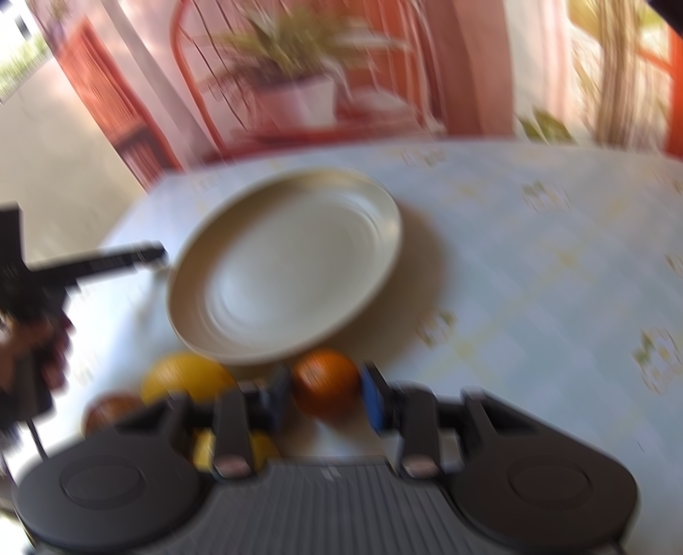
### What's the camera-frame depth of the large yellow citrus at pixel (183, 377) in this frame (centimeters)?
around 16.3 centimetres

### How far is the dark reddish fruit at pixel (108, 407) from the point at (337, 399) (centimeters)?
around 14.7 centimetres

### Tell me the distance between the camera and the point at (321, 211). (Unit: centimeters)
around 27.9 centimetres

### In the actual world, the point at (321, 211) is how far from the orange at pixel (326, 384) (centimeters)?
around 18.7 centimetres

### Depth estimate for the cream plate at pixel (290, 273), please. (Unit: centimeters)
around 25.2 centimetres

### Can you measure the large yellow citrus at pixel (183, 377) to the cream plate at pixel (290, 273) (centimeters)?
around 12.1 centimetres

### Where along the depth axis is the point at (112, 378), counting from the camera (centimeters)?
around 25.8 centimetres

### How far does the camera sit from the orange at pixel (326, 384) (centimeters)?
around 13.1 centimetres

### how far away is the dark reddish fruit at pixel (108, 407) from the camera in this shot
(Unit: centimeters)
around 15.8 centimetres

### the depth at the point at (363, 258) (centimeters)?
around 23.3 centimetres

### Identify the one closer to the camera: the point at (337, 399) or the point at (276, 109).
the point at (337, 399)

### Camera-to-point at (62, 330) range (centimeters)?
around 21.5 centimetres

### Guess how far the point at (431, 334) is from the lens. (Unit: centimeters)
around 19.0 centimetres

